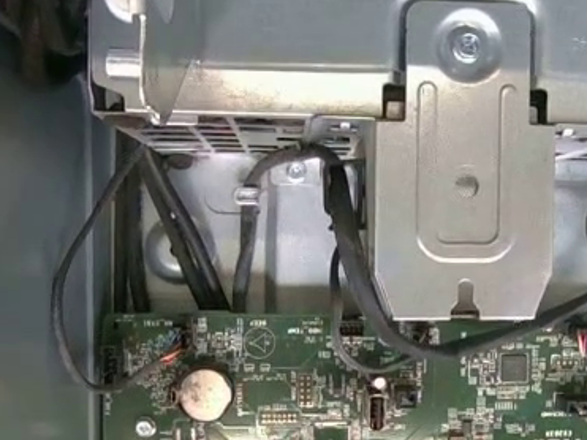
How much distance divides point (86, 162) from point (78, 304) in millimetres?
52

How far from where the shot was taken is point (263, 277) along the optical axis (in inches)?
10.34

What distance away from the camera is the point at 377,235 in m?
0.164

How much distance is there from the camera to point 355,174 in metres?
0.187

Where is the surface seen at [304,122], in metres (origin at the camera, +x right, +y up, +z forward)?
(0.003, 0.027, 0.179)

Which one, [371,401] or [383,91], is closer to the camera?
[383,91]

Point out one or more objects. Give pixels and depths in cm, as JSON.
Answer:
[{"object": "coin battery", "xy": [203, 391], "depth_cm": 24.1}, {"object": "green board", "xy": [317, 418], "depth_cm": 24.7}, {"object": "metal drive cage", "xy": [461, 173], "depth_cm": 16.5}]

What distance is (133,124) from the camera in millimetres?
180

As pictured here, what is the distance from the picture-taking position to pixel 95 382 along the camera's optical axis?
0.796 ft

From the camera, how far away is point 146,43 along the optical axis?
0.110 meters

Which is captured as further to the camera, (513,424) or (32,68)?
(513,424)

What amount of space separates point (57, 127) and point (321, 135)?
8.7 cm

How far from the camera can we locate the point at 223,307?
0.260 meters

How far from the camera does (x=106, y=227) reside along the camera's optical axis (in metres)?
0.257

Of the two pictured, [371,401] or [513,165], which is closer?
[513,165]

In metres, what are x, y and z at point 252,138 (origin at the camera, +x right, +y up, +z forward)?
(-0.013, 0.027, 0.212)

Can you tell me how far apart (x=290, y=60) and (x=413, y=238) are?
0.056 meters

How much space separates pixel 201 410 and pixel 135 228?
78 millimetres
